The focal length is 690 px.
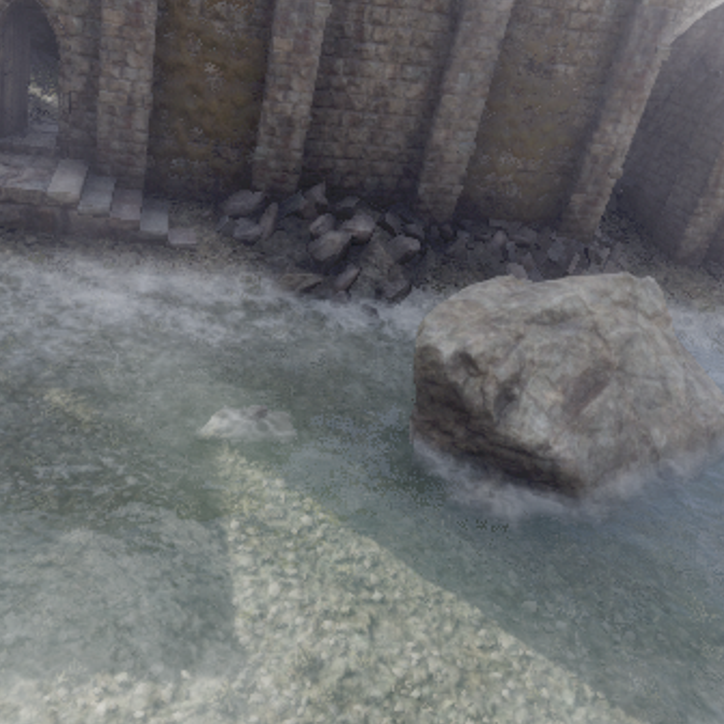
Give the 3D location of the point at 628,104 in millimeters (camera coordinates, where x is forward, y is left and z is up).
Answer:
(20159, -7840, 7687)

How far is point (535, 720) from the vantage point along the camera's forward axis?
10437 millimetres

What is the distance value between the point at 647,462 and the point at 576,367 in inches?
102

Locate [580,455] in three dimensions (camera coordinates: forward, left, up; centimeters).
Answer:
(1345, -401, -164)

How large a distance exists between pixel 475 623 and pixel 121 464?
6.41 meters

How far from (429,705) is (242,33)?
1530cm

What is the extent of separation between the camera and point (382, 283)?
18223 mm

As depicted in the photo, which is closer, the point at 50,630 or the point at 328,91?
the point at 50,630

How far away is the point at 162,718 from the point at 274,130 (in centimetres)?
1413

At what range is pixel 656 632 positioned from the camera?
12407 millimetres

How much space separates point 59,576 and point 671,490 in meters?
12.3

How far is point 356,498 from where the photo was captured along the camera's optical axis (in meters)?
13.1

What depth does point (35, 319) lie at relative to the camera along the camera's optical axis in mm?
14396

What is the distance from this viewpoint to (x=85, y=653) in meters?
9.46

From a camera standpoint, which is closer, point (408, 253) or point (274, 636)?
point (274, 636)

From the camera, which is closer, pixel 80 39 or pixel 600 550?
pixel 600 550

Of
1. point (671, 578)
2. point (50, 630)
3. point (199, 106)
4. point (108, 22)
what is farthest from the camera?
point (199, 106)

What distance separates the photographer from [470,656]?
11.0 metres

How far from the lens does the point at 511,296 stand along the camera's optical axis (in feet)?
48.3

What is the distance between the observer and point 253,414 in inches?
524

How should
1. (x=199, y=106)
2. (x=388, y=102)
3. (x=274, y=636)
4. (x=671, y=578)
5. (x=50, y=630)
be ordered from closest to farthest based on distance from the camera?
(x=50, y=630)
(x=274, y=636)
(x=671, y=578)
(x=199, y=106)
(x=388, y=102)

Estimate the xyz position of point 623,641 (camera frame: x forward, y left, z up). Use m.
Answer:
(12.06, -4.13, -4.36)

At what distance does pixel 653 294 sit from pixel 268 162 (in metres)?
10.5
